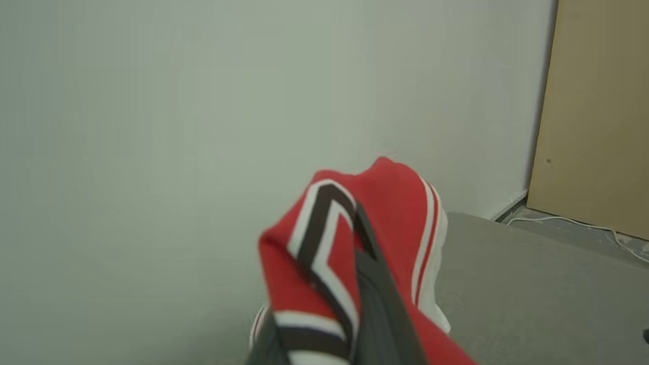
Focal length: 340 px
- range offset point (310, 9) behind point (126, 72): 136 mm
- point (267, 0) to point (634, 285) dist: 633 mm
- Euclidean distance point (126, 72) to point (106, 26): 49 mm
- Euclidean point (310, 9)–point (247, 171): 259 mm
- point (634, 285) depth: 446 mm
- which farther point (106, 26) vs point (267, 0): point (267, 0)
